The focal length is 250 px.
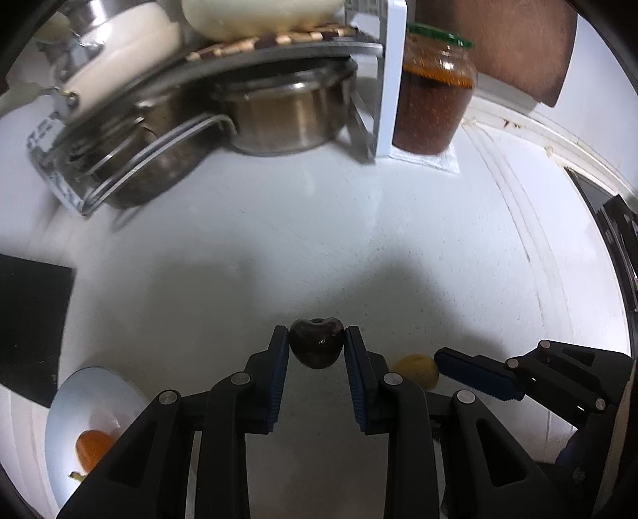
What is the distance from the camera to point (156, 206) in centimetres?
22.6

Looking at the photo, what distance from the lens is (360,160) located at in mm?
233

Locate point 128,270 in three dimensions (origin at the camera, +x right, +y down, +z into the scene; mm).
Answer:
(-184, -1, 189)

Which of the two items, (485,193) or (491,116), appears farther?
(491,116)

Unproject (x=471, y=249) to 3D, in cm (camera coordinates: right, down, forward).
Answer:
(13.3, -1.8, 17.9)

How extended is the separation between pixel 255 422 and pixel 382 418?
0.04 meters

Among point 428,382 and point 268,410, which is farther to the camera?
point 428,382

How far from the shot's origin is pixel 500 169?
0.755ft

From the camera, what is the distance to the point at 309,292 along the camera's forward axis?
0.17m

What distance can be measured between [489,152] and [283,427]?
385 millimetres

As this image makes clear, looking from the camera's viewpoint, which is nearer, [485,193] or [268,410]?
[268,410]

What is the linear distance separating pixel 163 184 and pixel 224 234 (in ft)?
0.39

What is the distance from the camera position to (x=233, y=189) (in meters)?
0.22

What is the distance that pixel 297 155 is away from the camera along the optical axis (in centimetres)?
24.3

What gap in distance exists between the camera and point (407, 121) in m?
0.20

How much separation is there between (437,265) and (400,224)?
0.05m

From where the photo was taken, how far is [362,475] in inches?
4.38

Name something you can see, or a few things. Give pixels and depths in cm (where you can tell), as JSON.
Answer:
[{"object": "white counter", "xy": [398, 247], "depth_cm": 18.4}, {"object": "white bowl", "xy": [71, 395]}, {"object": "jar", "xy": [432, 103], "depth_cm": 17.0}, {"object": "orange fruit", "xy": [93, 453]}]
